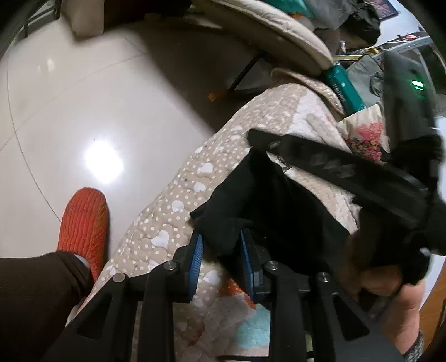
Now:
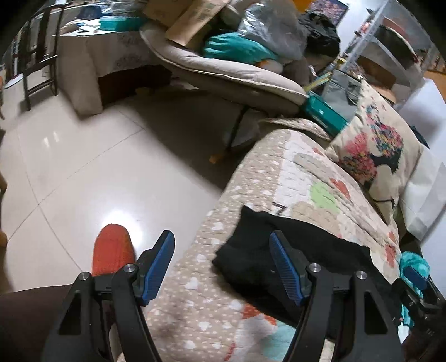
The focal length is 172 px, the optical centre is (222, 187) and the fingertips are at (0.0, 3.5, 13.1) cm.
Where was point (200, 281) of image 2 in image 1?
[171, 238]
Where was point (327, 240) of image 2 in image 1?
[323, 217]
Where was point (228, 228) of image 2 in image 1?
[218, 173]
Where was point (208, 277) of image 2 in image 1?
[182, 234]
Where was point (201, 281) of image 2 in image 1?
[174, 238]
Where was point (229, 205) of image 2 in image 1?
[225, 145]
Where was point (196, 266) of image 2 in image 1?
[170, 216]
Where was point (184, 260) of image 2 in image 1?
[156, 205]
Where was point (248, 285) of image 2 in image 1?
[229, 256]
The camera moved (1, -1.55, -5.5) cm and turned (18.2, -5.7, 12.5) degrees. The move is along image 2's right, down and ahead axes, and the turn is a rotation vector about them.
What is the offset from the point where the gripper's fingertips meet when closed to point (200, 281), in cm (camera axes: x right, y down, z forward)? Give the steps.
Match in image 1: (171, 238)
Lens distortion: too large to triangulate
Depth by eye ≈ 18.3 cm
Right of the camera ≈ -2.7 cm
Down from the camera ≈ 11.4 cm
Offset = (right, down, depth) - fingertips = (-2.7, 11.4, 18.3) - (0.0, 3.5, 13.1) = (-2.7, 7.9, 5.2) cm
Would closing now pinch that exact spot? no
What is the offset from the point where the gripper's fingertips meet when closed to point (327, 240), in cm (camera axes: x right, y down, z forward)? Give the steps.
Match in image 1: (323, 217)
Lens distortion: large, but it has little effect on this depth
Without the rotation = (323, 217) rotated by (-18.2, 5.7, -12.5) degrees = (370, 253)
Disparity in x = 370 - 327 = 43 px
Pixels from centre = 370 - 222 = 148 px
Depth = (focal length × move right - pixels from centre × move ahead) / disparity = (172 × 1 - 148 × (-5.5)) / 43 = (172 - (-814)) / 43 = 986 / 43 = 22.9 cm
Right of the camera ≈ 16.9 cm
Down from the camera ≈ 8.5 cm
Offset = (right, down, depth) - fingertips = (16.9, 8.5, 22.9) - (0.0, 3.5, 13.1) = (16.9, 5.0, 9.8) cm
Would closing now pinch that exact spot? no
